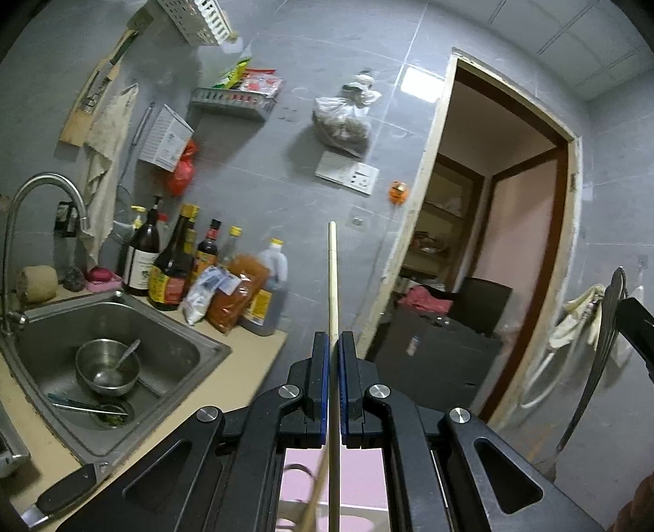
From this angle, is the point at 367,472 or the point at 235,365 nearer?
the point at 367,472

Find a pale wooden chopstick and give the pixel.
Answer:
[333,279]

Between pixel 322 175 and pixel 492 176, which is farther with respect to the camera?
pixel 492 176

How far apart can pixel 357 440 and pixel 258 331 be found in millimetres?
638

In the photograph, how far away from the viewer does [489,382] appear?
1.106 metres

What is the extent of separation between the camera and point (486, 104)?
4.353 feet

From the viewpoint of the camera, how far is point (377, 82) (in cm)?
71.4

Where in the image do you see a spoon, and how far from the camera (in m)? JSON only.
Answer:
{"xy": [128, 352], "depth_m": 0.458}

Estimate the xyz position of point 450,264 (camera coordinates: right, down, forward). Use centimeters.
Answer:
(102.5, -2.0, 199.9)

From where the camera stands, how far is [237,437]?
60 millimetres

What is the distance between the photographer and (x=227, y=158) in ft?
2.427

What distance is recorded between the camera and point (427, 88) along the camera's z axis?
71.4 cm

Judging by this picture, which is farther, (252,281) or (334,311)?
(252,281)

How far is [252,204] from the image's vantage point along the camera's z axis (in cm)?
74.4

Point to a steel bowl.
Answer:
(108, 365)

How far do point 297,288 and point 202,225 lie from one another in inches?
14.17

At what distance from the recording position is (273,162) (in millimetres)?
737

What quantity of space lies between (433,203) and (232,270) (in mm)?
1837

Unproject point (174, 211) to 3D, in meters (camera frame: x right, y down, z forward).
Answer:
(-0.499, -0.180, 0.739)

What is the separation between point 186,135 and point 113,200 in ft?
0.947
